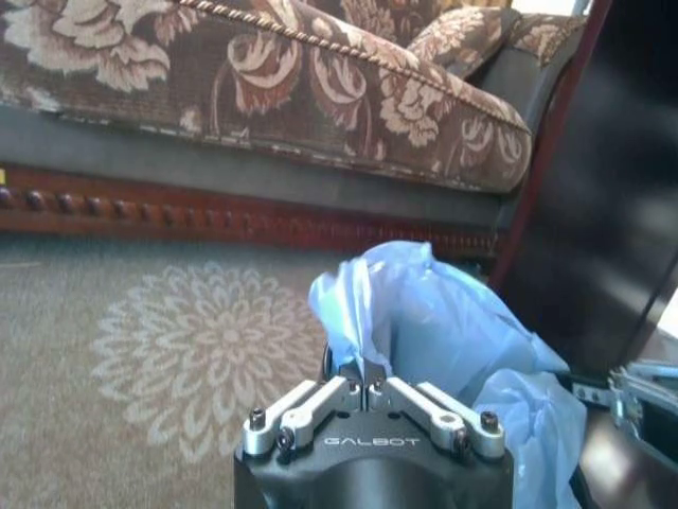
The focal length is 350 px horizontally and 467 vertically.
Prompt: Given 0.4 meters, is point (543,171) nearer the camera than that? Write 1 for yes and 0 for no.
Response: 0

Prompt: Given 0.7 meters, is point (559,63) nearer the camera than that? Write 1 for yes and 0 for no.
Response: 0

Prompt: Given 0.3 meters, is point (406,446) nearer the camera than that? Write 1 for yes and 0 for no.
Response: 1

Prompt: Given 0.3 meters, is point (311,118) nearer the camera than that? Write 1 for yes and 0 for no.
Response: 0

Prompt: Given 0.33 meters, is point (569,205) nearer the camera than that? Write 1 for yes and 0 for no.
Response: 0

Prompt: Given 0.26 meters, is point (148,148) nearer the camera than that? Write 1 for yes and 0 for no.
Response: 0

